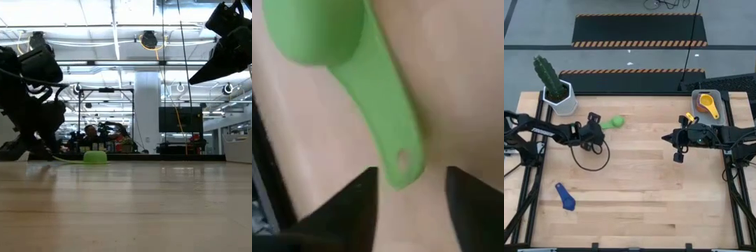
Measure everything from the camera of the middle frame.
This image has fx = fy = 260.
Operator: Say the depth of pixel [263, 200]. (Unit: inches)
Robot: about 9.9 inches
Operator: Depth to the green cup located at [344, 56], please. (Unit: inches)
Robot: about 5.2 inches
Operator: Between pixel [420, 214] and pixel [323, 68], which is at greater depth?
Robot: pixel [323, 68]
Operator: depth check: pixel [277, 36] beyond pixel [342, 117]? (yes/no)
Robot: no
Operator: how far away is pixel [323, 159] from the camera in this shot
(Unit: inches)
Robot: about 7.6 inches
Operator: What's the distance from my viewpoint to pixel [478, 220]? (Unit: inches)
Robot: about 3.0 inches
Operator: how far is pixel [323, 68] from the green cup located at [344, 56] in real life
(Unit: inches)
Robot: about 1.6 inches
